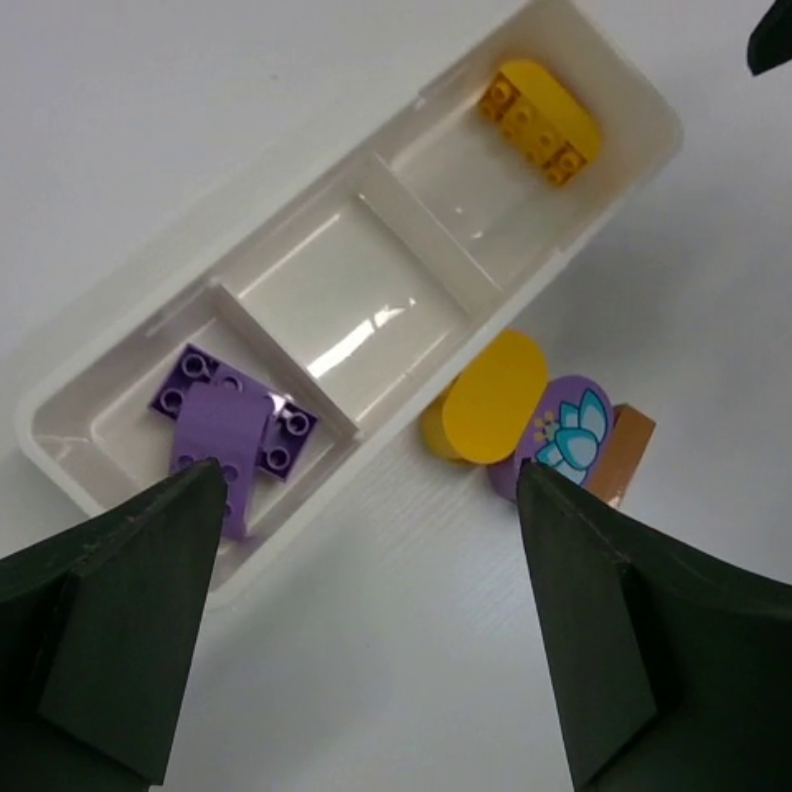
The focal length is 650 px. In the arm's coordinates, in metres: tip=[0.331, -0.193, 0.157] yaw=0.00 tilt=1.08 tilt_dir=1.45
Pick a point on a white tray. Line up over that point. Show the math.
White tray: pixel (355, 297)
Going straight down, the gripper lands at: (324, 495)
Error right in the image: about 0.020 m
Error up in the image: about 0.094 m
Image right, in the arm's axes = (cos(yaw), sin(yaw)) = (cos(0.00), sin(0.00)) = (1.000, 0.000)
Image up, in the arm's axes = (-sin(yaw), cos(yaw)) = (0.000, 1.000)
Move = error right * image right + error up * image up = 0.020 * (1.000, 0.000) + 0.094 * (0.000, 1.000) = (0.020, 0.094) m
Target = tip + move = (0.331, -0.193) + (0.020, 0.094) = (0.351, -0.099) m
Distance to move = sqrt(0.020^2 + 0.094^2) = 0.096 m
Lined up already (within 0.02 m)? 0.096 >= 0.02, so no
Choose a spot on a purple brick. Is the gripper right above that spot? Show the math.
Purple brick: pixel (220, 424)
Going straight down, the gripper lands at: (324, 495)
Error right in the image: about -0.038 m
Error up in the image: about 0.027 m
Image right, in the arm's axes = (cos(yaw), sin(yaw)) = (cos(0.00), sin(0.00)) = (1.000, 0.000)
Image up, in the arm's axes = (-sin(yaw), cos(yaw)) = (0.000, 1.000)
Move = error right * image right + error up * image up = -0.038 * (1.000, 0.000) + 0.027 * (0.000, 1.000) = (-0.038, 0.027) m
Target = tip + move = (0.331, -0.193) + (-0.038, 0.027) = (0.293, -0.166) m
Distance to move = sqrt((-0.038)^2 + 0.027^2) = 0.047 m
Lined up (within 0.02 m)? 0.047 >= 0.02, so no
